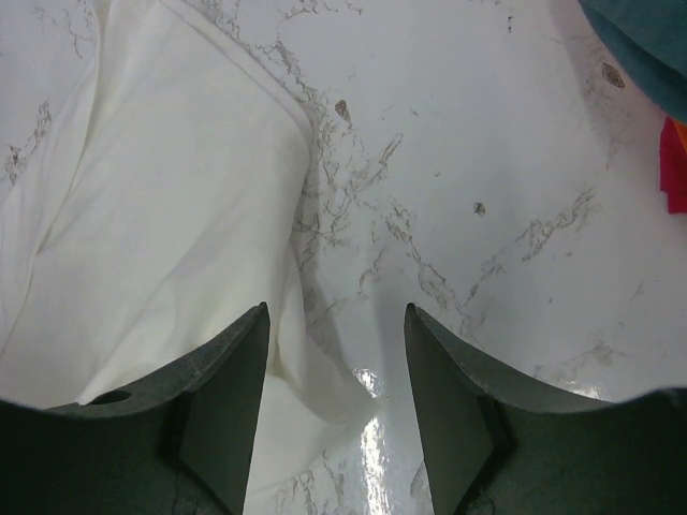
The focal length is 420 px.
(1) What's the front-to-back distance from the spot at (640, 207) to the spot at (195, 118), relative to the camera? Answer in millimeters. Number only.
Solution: 107
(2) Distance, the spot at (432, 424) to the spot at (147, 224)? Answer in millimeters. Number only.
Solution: 233
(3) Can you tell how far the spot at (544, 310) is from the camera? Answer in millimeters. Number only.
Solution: 175
